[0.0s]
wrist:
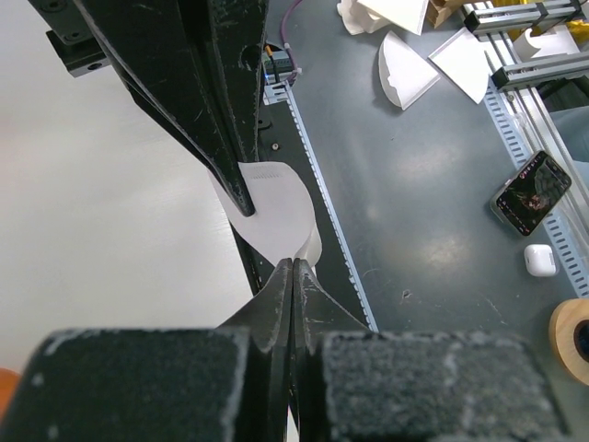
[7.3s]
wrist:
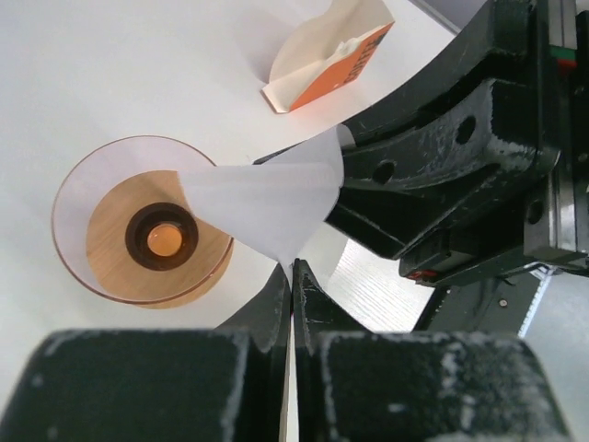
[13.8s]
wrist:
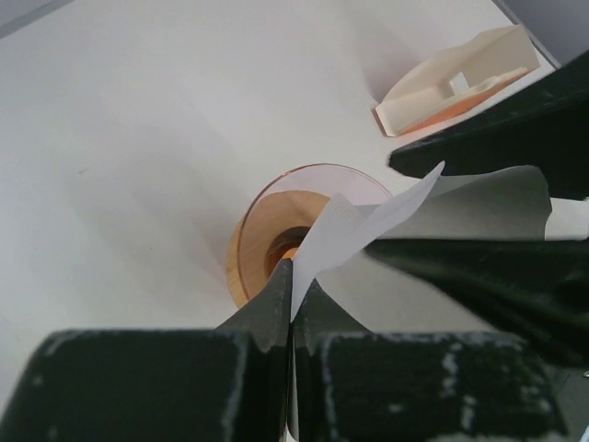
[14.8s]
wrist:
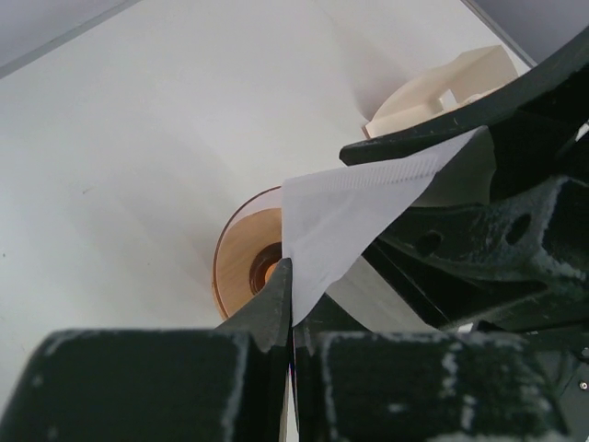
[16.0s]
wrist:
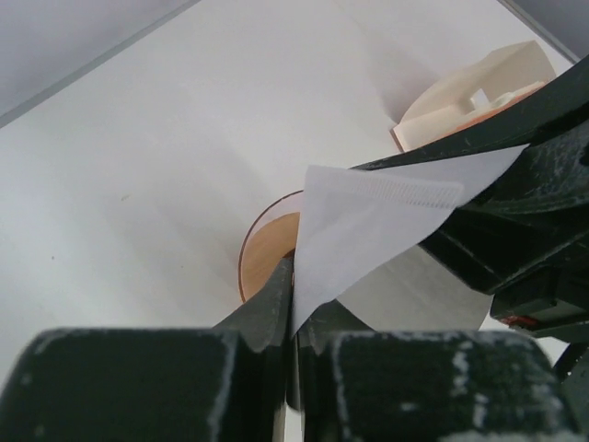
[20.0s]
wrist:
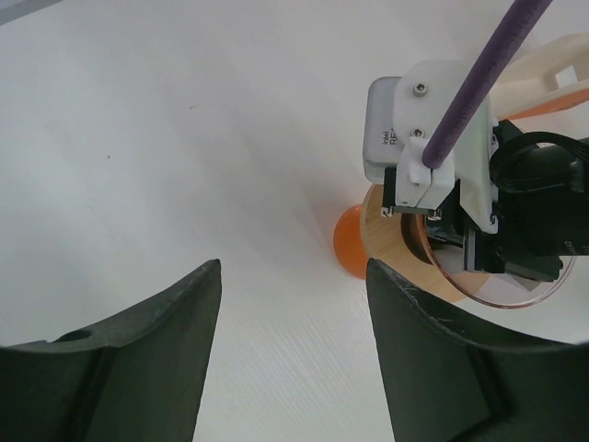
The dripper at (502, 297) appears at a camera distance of 21 cm.
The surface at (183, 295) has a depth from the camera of 10 cm.
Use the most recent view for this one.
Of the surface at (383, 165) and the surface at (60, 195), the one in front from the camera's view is the surface at (383, 165).
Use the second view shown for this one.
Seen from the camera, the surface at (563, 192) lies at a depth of 9 cm.
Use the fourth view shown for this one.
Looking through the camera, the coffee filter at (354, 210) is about 13 cm away.
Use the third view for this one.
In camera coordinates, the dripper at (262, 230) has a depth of 28 cm.
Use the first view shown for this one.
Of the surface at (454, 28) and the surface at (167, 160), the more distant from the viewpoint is the surface at (454, 28).
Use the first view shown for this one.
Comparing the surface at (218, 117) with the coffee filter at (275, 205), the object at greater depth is the coffee filter at (275, 205).
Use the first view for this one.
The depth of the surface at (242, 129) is 14 cm.
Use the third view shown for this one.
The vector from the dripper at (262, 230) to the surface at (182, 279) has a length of 16 cm.
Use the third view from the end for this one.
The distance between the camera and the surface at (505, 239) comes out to 8 cm.
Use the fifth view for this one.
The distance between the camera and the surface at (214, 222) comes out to 45 cm.
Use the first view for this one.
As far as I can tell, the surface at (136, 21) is 9 cm from the camera.
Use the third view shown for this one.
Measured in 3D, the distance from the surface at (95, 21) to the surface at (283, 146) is 27 cm.
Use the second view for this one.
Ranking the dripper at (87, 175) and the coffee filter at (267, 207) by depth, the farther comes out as the dripper.
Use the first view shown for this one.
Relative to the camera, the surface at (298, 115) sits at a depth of 54 cm.
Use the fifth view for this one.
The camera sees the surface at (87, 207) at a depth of 44 cm.
